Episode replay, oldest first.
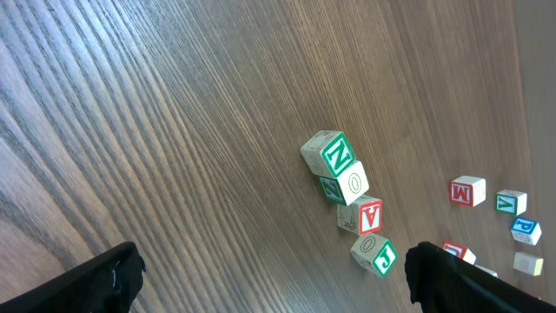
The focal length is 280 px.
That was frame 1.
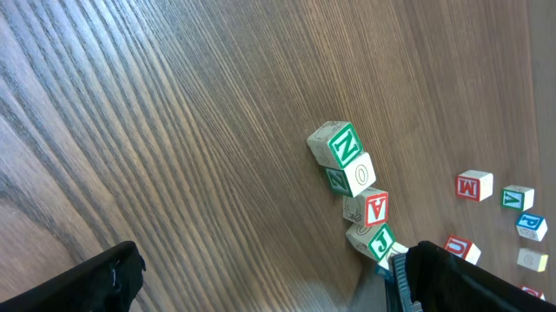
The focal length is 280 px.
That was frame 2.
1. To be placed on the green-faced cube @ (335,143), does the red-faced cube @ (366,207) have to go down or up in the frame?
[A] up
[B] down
A
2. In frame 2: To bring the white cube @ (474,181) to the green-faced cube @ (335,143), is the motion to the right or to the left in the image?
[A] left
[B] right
A
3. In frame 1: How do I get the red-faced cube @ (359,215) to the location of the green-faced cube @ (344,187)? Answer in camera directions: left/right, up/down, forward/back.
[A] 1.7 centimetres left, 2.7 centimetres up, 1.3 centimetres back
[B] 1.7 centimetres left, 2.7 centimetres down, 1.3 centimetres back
A
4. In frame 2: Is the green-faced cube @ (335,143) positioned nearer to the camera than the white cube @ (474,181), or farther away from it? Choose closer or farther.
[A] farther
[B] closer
B
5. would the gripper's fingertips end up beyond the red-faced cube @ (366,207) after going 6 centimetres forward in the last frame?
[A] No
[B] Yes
A
